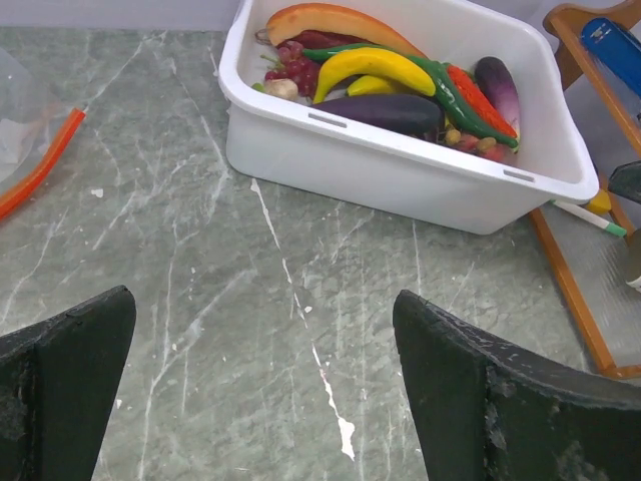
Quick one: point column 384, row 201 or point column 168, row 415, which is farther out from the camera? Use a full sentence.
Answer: Comparing point column 168, row 415 with point column 384, row 201, the object at greater depth is point column 384, row 201.
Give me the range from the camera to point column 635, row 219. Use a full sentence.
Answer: Point column 635, row 219 is at a depth of 28.0in.
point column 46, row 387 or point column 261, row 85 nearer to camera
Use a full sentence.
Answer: Out of point column 46, row 387 and point column 261, row 85, closest to the camera is point column 46, row 387.
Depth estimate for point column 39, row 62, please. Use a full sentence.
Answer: Along the camera's viewing axis, point column 39, row 62 is 19.6in out.
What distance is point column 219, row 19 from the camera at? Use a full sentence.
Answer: From the viewpoint of this photo, point column 219, row 19 is 24.5in away.
